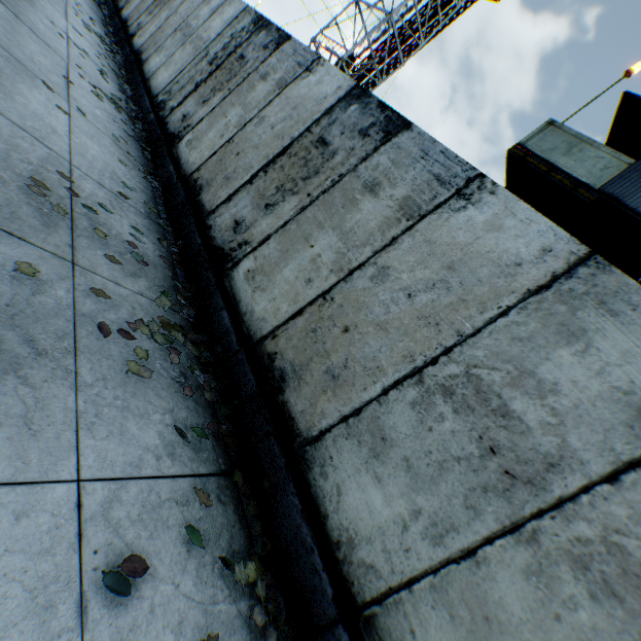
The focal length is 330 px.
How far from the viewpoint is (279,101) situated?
518cm

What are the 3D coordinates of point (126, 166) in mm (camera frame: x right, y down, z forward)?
(-3036, -2413, 5114)

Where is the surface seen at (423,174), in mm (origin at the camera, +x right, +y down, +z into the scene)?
(1077, -1532, 3444)

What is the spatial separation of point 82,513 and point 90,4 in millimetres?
16677

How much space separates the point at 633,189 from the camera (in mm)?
5756

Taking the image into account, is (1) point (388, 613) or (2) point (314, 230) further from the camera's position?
(2) point (314, 230)

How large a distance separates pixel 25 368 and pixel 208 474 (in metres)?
1.48

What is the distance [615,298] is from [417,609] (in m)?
2.53

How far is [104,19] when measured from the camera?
39.2 ft

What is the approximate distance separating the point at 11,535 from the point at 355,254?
3.13 meters

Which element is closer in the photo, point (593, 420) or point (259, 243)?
point (593, 420)

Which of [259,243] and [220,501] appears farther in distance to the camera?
[259,243]

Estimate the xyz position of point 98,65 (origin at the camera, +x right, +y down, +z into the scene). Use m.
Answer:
(-5.06, -5.82, 7.45)

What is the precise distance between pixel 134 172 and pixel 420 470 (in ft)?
19.4

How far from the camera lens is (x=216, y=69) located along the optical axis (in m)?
6.64

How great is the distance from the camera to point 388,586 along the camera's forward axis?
2313mm

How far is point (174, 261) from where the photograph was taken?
15.0 feet

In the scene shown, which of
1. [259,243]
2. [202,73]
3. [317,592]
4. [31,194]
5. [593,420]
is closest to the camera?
[593,420]

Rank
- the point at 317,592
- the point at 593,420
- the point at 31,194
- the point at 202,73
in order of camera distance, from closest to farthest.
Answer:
the point at 593,420 < the point at 317,592 < the point at 31,194 < the point at 202,73

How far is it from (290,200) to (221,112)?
3.08 m

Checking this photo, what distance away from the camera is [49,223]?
9.62ft

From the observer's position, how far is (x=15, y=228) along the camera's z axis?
2.57 metres

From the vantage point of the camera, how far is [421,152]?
3560 mm
